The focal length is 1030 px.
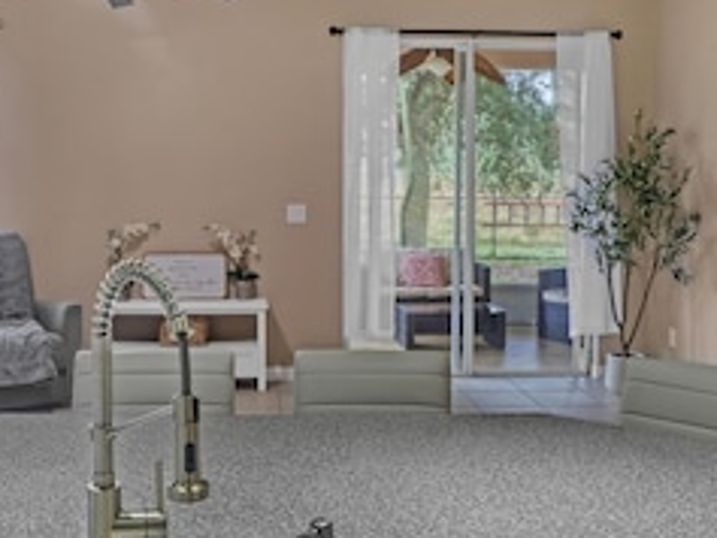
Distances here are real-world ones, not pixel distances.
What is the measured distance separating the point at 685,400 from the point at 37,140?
5.21 metres

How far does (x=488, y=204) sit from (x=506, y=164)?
11.6 inches

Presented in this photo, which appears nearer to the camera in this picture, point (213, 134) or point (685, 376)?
point (685, 376)

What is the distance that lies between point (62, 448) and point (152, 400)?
44 centimetres

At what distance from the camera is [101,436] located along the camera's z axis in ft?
4.10

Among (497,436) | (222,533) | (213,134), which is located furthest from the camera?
(213,134)

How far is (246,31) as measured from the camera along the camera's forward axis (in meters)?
6.65

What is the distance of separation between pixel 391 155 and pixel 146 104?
1.66 m

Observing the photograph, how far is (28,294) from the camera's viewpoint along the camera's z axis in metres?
6.11

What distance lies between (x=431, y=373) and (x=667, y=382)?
53cm

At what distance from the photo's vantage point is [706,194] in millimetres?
6284

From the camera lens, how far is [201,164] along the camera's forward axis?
6.74 metres

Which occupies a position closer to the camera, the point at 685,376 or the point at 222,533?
the point at 222,533

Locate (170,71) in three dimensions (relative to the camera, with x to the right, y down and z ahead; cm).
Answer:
(-125, -132, 664)

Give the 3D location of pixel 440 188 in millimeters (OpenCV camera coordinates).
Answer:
(538, -557, 6966)

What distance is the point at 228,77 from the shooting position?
6682 mm

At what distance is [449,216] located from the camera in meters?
6.99

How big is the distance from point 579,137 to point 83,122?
10.9 ft

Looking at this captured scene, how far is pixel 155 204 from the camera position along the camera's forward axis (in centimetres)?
673

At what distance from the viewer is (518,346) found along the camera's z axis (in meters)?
7.41

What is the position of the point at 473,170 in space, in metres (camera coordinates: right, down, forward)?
(0.77, -0.68, 7.00)

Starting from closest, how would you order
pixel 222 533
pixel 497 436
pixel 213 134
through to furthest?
pixel 222 533 → pixel 497 436 → pixel 213 134

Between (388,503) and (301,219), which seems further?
(301,219)
